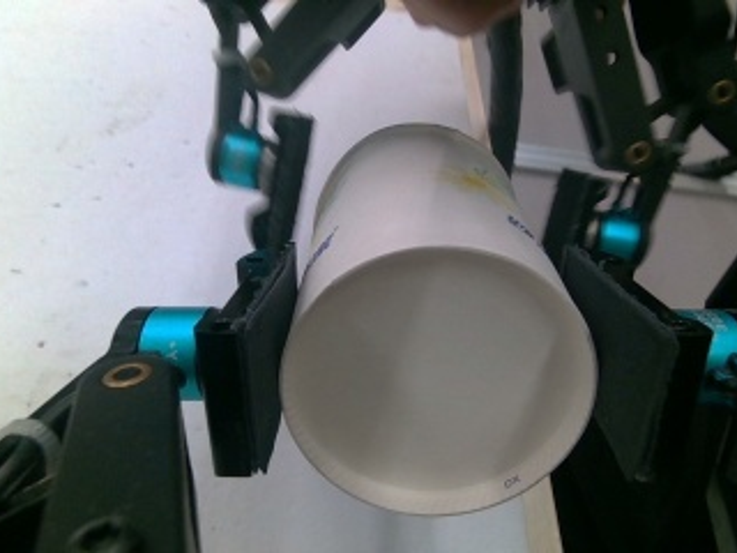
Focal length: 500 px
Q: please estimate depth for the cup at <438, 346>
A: 8.0 cm from the camera.
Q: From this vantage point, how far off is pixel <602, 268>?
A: The camera is 9.4 cm from pixel <602, 268>.
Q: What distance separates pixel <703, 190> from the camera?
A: It's roughly 116.0 cm from the lens.
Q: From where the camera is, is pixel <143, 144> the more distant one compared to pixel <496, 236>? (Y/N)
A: Y.
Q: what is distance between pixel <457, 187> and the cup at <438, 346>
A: About 3.0 cm, straight-line.
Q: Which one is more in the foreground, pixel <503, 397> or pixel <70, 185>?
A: Pixel <503, 397> is closer.
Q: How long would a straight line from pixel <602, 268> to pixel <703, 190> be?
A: The distance is about 132.4 cm.
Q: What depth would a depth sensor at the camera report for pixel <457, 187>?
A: Roughly 9.1 cm from the viewpoint.
